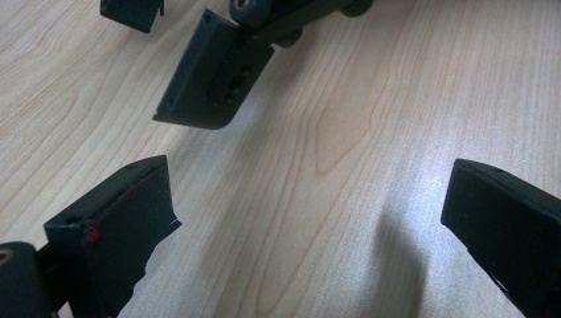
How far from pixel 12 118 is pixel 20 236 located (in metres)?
0.065

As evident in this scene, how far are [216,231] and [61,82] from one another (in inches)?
4.76

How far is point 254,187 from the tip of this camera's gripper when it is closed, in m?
0.023

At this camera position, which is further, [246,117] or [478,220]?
[246,117]

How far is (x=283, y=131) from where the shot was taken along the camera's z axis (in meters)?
0.133

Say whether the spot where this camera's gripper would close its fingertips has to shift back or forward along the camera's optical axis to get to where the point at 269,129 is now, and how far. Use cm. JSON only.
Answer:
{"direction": "forward", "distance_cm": 2.1}

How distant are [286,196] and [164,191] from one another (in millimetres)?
53

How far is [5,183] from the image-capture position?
5.04 inches

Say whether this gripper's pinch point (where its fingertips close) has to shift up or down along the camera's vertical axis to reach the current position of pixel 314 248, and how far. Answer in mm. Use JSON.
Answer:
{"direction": "down", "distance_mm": 27}

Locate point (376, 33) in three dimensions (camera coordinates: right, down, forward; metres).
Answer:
(0.053, -0.069, 0.158)

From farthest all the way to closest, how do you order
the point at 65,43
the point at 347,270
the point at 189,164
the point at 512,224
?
the point at 65,43, the point at 189,164, the point at 347,270, the point at 512,224

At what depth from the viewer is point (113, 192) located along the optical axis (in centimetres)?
6.3

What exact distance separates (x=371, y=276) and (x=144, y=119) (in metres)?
0.122

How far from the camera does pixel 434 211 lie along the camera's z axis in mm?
115

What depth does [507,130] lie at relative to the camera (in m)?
0.129

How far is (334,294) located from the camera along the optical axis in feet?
0.340

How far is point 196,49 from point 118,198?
4.7 centimetres

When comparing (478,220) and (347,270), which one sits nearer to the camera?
(478,220)

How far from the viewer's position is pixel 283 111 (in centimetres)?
13.8

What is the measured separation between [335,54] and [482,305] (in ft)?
0.413

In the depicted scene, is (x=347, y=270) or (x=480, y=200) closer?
(x=480, y=200)

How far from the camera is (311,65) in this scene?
0.150 metres

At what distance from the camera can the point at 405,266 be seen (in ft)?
0.350

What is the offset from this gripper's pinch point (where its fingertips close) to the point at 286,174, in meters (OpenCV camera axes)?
(-0.007, -0.001, 0.011)

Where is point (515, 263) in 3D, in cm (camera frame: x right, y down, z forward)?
(5.5, 2.4, 6.7)

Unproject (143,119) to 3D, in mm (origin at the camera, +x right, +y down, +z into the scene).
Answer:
(-67, -19, 140)

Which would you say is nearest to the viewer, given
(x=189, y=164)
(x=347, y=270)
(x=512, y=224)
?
(x=512, y=224)
